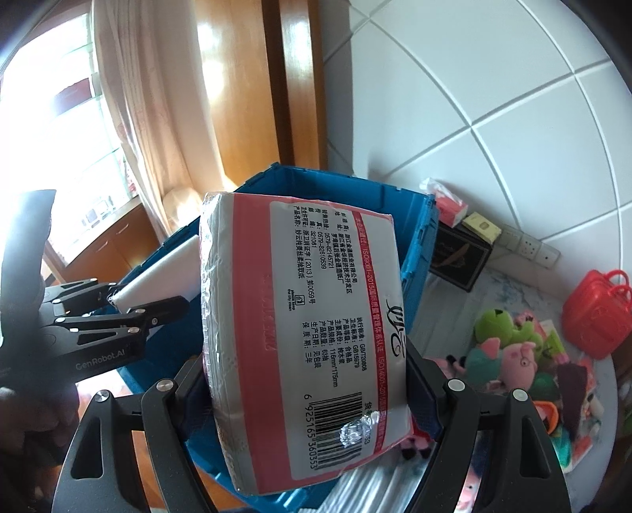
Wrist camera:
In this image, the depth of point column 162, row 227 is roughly 47.3 inches.
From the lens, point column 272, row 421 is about 2.8 inches away.
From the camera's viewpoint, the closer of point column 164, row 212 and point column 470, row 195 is point column 470, row 195.
